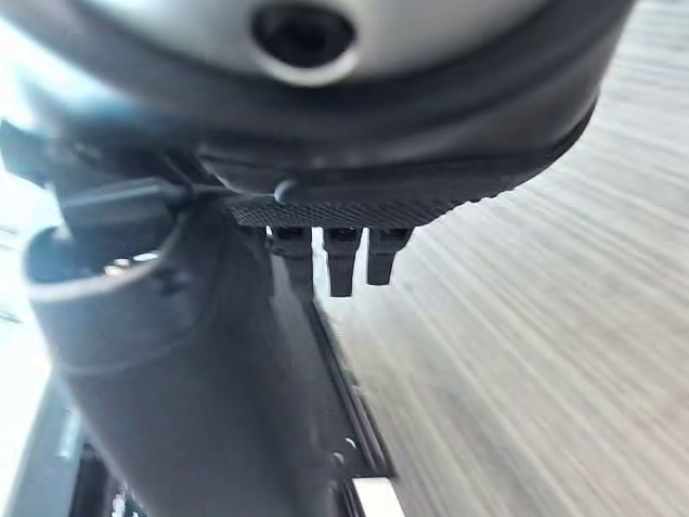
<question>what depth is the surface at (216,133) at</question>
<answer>about 4.9cm</answer>
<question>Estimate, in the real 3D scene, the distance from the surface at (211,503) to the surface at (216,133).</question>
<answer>about 7.8cm</answer>
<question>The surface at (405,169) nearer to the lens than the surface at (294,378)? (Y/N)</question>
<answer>Y</answer>
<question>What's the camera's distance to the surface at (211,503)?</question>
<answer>about 7.1cm</answer>
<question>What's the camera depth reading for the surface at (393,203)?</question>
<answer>about 6.1cm</answer>
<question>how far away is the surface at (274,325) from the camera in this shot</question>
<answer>about 7.8cm</answer>
